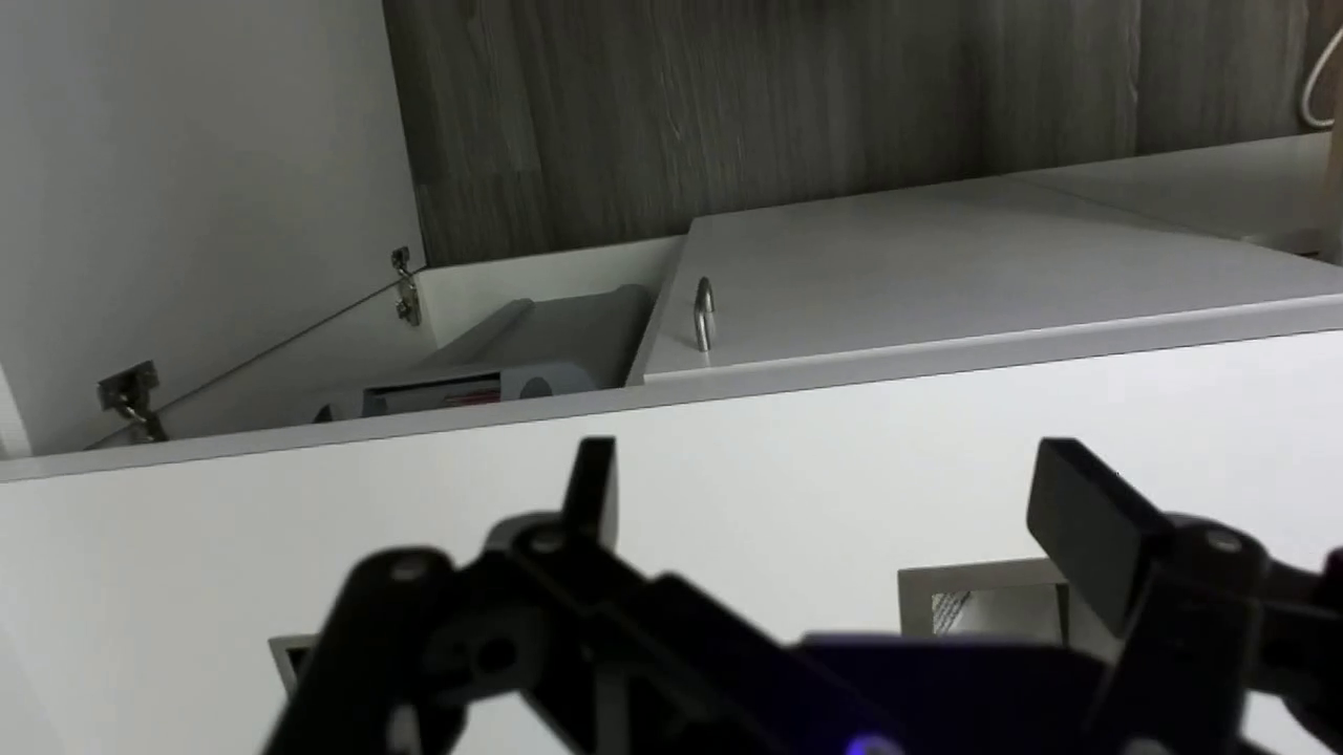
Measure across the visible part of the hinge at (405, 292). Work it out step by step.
Physical size ≈ 11.3 cm
Opposite edges: (399, 248), (410, 324)
Size in pixels = √((410 − 399)² + (324 − 248)²) = 77 px
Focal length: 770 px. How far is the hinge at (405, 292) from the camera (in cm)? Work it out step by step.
Depth = focal length × physical size ÷ size in pixels = 770 × 11.3 ÷ 77 = 113.0 cm
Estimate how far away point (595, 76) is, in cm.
123.8
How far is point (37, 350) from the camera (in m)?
0.529
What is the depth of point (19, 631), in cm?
51.5
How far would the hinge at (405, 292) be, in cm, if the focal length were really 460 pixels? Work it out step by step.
Depth = focal length × physical size ÷ size in pixels = 460 × 11.3 ÷ 77 = 67.5 cm
